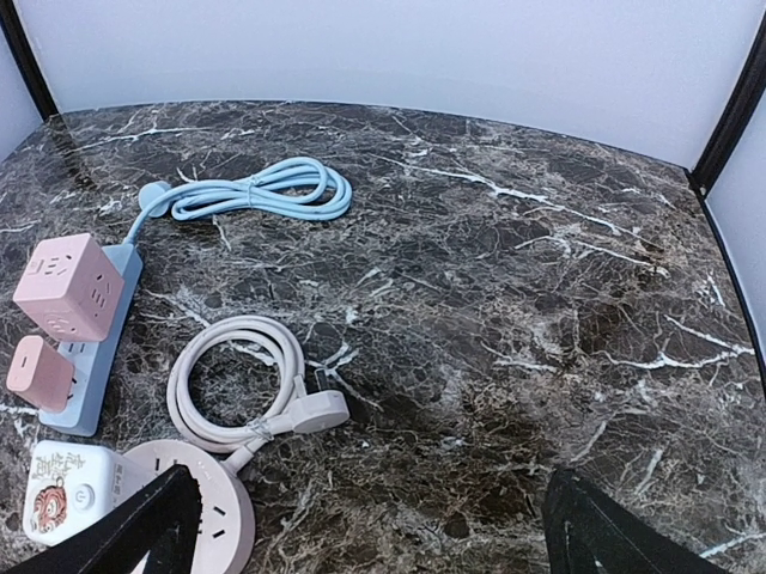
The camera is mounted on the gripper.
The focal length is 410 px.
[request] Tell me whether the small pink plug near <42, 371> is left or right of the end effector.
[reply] Left
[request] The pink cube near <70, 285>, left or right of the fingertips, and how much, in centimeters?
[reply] Left 20.4 centimeters
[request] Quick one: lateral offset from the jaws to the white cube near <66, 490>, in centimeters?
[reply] Left 15.0 centimeters
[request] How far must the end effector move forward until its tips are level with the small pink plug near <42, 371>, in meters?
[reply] 0.103 meters
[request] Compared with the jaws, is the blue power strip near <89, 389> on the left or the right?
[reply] Left
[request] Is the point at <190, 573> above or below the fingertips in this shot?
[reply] Below
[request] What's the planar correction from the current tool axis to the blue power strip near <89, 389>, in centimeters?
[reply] Left 20.7 centimeters, down 8.5 centimeters
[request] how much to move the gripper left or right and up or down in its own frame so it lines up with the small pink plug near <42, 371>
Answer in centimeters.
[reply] Left 22.3 centimeters, down 5.4 centimeters
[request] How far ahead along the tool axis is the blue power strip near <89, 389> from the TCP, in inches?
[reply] 5.0 inches
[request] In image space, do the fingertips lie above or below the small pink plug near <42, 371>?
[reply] Below
